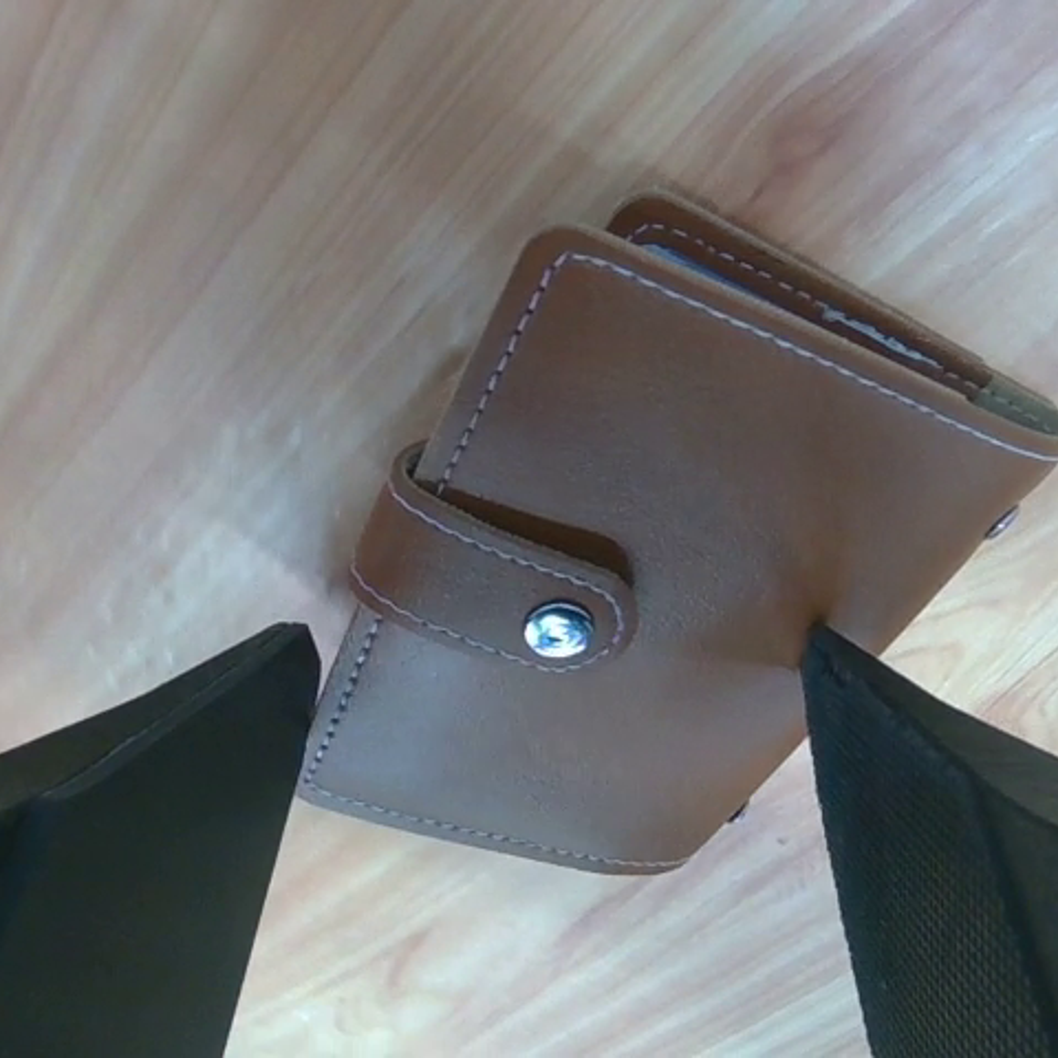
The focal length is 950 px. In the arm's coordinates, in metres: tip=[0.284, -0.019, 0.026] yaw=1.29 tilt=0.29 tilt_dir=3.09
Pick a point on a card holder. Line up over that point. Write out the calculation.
Card holder: pixel (719, 463)
Spot straight below the gripper: (548, 648)
Error right in the picture ≈ 0.023 m
Error up in the picture ≈ 0.040 m
Picture right, in the arm's axes = (cos(yaw), sin(yaw)) = (cos(1.29), sin(1.29)) = (0.277, 0.961)
Picture up, in the arm's axes = (-sin(yaw), cos(yaw)) = (-0.961, 0.277)
Move = error right × picture right + error up × picture up = 0.023 × (0.277, 0.961) + 0.040 × (-0.961, 0.277) = (-0.032, 0.033) m
Goal = tip + move = (0.284, -0.019) + (-0.032, 0.033) = (0.252, 0.014) m
Length of the move = √((-0.032)² + 0.033²) = 0.046 m
Lined up before moving (within 0.02 m)? 0.046 ≥ 0.02, so no
